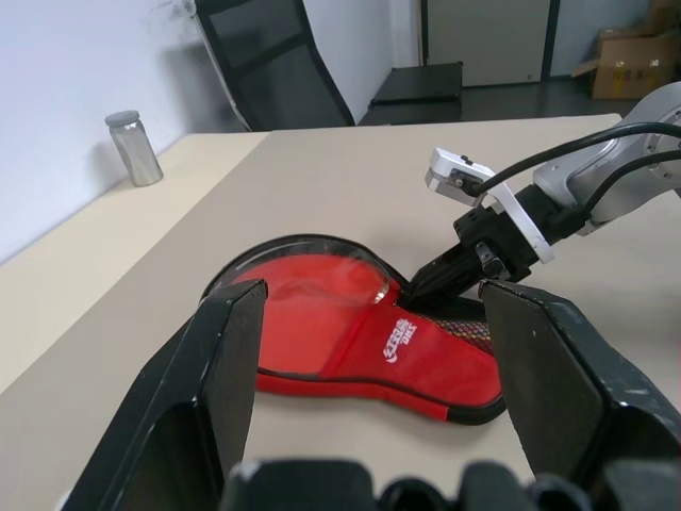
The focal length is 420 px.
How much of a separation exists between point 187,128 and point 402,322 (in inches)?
30.60

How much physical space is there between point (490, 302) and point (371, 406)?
20.4cm

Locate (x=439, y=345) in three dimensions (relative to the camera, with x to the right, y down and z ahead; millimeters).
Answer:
(72, 58, 292)

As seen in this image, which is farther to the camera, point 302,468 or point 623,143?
point 623,143

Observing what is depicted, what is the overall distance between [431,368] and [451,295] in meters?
0.071

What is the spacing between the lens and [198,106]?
941 mm

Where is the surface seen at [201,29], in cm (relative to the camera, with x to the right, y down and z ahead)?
(-26.5, -45.9, 81.0)

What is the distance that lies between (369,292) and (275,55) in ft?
2.831

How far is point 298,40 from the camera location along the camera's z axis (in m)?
1.087

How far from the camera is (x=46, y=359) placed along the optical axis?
380mm

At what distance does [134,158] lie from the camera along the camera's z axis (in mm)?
694

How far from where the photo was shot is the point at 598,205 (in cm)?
28.0

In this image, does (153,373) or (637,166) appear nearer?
(153,373)

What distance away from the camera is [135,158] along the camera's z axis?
69.5cm

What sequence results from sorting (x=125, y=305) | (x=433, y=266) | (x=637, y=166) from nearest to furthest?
(x=637, y=166) → (x=433, y=266) → (x=125, y=305)

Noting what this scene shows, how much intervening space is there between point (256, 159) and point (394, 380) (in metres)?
0.535

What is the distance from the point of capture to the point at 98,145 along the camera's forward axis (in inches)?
27.37

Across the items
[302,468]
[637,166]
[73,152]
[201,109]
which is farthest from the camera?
[201,109]

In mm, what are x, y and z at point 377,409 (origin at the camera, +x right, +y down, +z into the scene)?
(27, 99, 282)

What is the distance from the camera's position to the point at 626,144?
26.0 centimetres

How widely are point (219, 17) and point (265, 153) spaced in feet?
1.241

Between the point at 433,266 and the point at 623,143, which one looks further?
the point at 433,266

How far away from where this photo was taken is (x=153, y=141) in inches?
32.04
